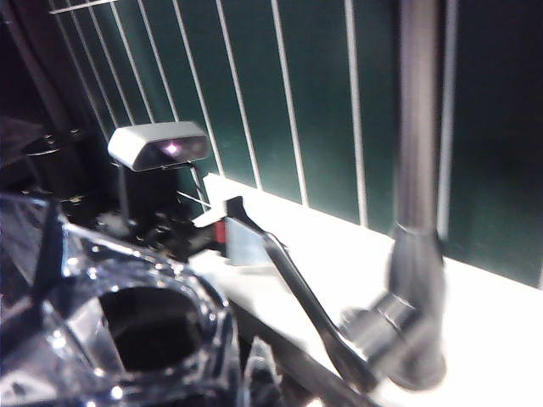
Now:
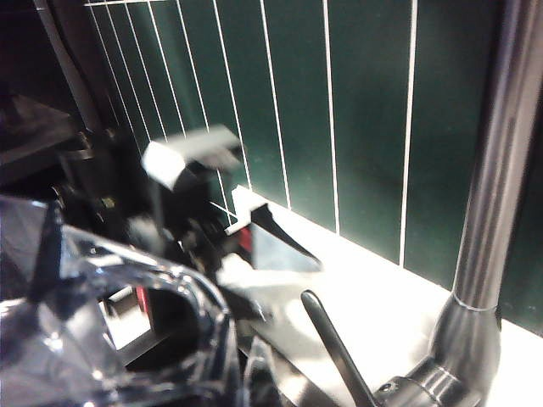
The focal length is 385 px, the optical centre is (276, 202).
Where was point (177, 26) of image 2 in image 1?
[140, 24]
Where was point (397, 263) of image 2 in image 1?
[359, 224]
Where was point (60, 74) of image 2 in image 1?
[29, 84]
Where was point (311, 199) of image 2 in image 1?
[279, 176]
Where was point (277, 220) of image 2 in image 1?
[249, 203]
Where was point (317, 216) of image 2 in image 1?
[285, 192]
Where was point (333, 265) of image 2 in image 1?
[304, 238]
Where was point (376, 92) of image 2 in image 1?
[325, 62]
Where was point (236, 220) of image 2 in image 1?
[211, 211]
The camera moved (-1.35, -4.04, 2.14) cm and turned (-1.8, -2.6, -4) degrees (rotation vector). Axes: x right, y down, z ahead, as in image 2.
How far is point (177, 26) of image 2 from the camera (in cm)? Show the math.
Match in image 1: (140, 24)
Lens distortion: small
Without the rotation = (140, 24) rotated by (1.8, 2.6, 4) degrees = (171, 3)
Shift in y = 3 - 26 = -23 px
Pixels from centre = 3 - 202 = -199 px
Depth = (focal length * move down - pixels from centre * move ahead) / shift = (385 * (-4.04) - (-199) * 2.14) / (-23) = (-1555.4 - (-425.86)) / (-23) = -1129.54 / (-23) = 49.1 cm
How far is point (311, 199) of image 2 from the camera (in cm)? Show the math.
Match in image 1: (279, 176)
Lens distortion: small
Without the rotation = (279, 176) rotated by (1.8, 2.6, 4) degrees = (299, 165)
Shift in y = 165 - 199 = -34 px
Pixels from centre = 165 - 202 = -37 px
Depth = (focal length * move down - pixels from centre * move ahead) / shift = (385 * (-4.04) - (-37) * 2.14) / (-34) = (-1555.4 - (-79.18)) / (-34) = -1476.22 / (-34) = 43.4 cm
